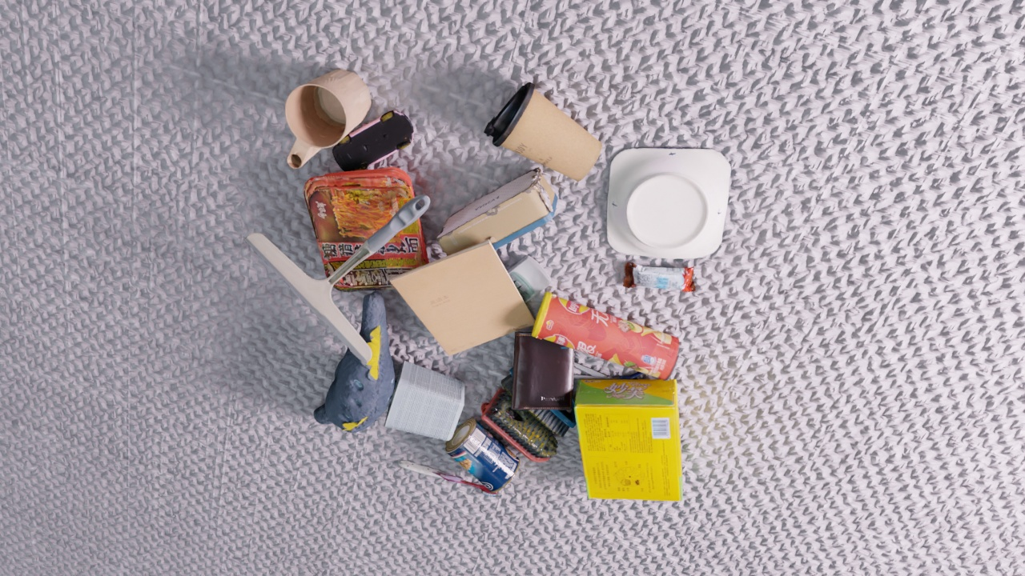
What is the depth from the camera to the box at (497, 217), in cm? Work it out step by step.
Edge pixels: (441, 249), (553, 188)
Real size across the line of sight: about 17.8 cm
Size in the image = sqrt((553 - 441)^2 + (249 - 188)^2) = 128 px
Focal length: about 730 px
Distance = focal length * real size / size in the image = 730 * 17.8 / 128 = 101.5 cm
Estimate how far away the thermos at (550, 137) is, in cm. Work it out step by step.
Edge pixels: (504, 106), (586, 176)
Real size across the line of sight: about 14.1 cm
Size in the image = sqrt((586 - 504)^2 + (176 - 106)^2) = 108 px
Distance = focal length * real size / size in the image = 730 * 14.1 / 108 = 95.3 cm
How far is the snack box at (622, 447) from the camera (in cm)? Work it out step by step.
Edge pixels: (629, 379), (629, 499)
Real size across the line of sight: about 19.2 cm
Size in the image = 499 - 379 = 120 px
Distance = focal length * real size / size in the image = 730 * 19.2 / 120 = 116.8 cm
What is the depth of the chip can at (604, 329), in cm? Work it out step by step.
Edge pixels: (537, 312), (675, 361)
Real size across the line of sight: about 22.0 cm
Size in the image = sqrt((675 - 537)^2 + (361 - 312)^2) = 146 px
Distance = focal length * real size / size in the image = 730 * 22.0 / 146 = 110.0 cm
